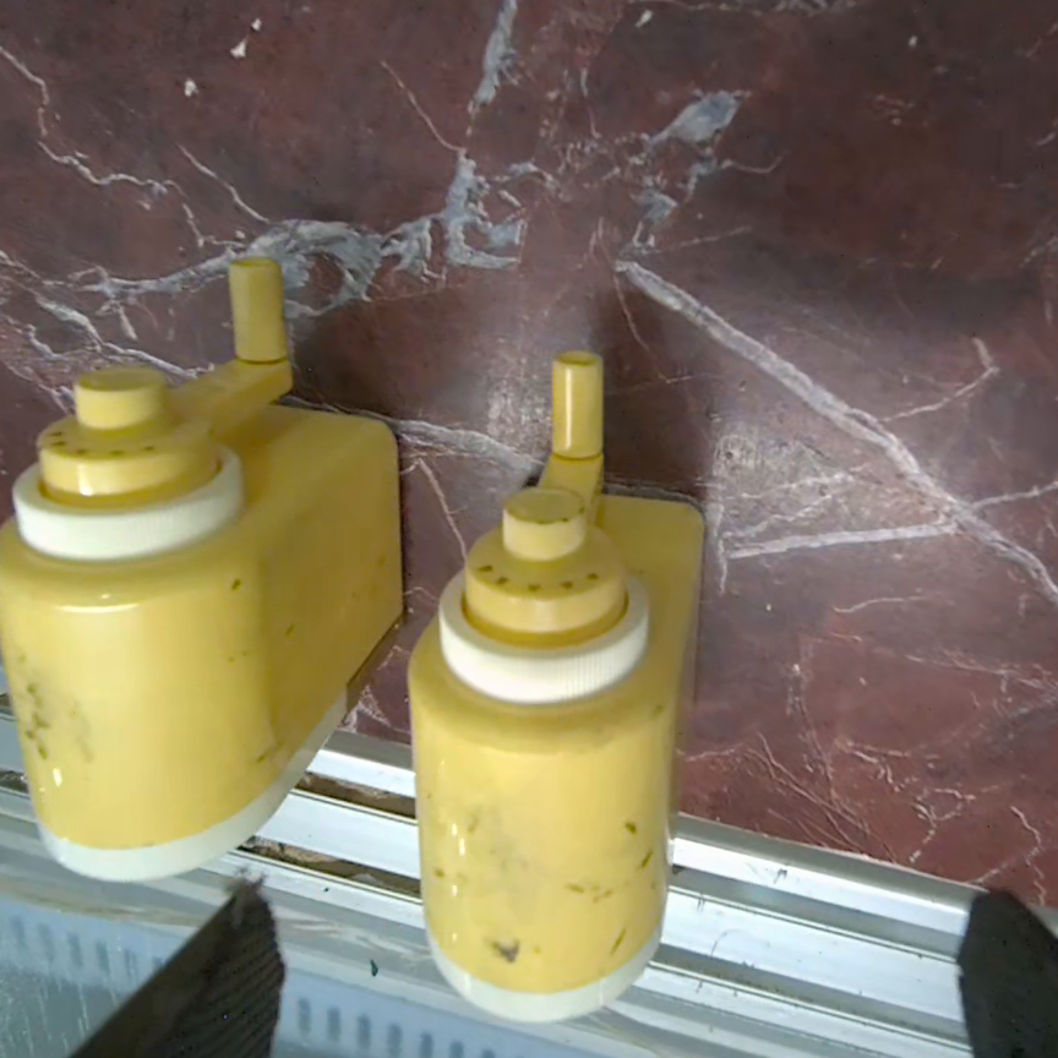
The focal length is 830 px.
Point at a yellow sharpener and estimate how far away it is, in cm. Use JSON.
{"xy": [189, 570], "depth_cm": 13.9}
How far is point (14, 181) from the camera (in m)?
0.200
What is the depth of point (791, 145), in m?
0.167
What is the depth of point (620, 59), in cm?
16.7
